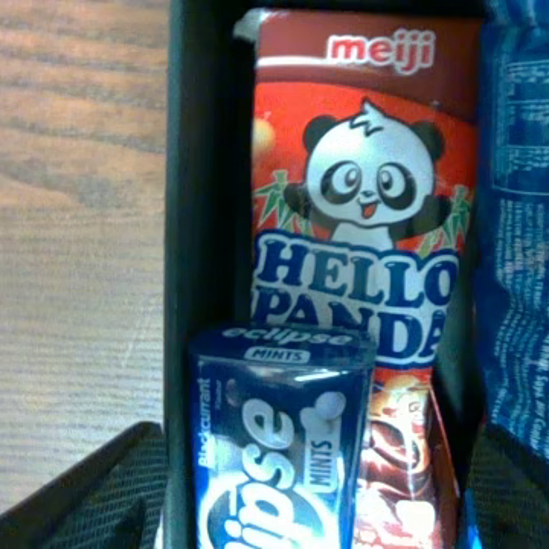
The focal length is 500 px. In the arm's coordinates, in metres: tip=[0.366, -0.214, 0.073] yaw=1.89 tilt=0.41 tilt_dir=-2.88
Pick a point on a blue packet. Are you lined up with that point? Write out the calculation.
Blue packet: at (282, 375)
Going straight down, the gripper lands at: (309, 440)
Error right in the picture ≈ -0.006 m
Error up in the picture ≈ 0.014 m
Picture right, in the arm's axes = (cos(yaw), sin(yaw)) = (cos(1.89), sin(1.89)) = (-0.314, 0.949)
Picture up, in the arm's axes = (-sin(yaw), cos(yaw)) = (-0.949, -0.314)
Move = error right × picture right + error up × picture up = -0.006 × (-0.314, 0.949) + 0.014 × (-0.949, -0.314) = (-0.011, -0.010) m
New position = tip + move = (0.366, -0.214) + (-0.011, -0.010) = (0.355, -0.224) m
Distance to move = √((-0.011)² + (-0.010)²) = 0.015 m
Lined up (within 0.02 m)? 0.015 < 0.02, so yes
